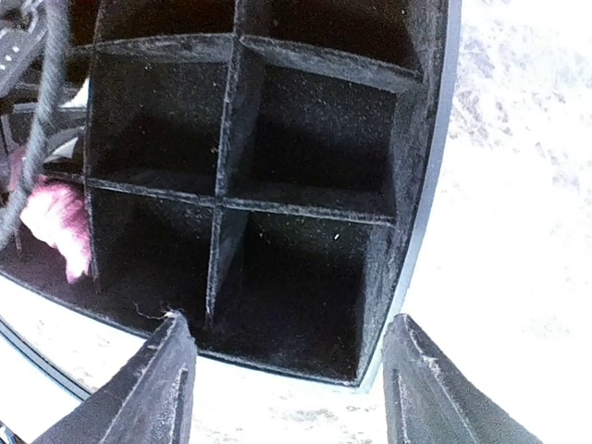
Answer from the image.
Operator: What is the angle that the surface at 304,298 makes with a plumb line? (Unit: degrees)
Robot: 17
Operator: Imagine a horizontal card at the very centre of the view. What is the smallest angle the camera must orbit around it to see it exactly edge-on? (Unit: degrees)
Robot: 72
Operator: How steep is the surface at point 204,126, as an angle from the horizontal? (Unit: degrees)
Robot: 1
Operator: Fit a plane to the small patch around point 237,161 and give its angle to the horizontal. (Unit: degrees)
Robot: 90
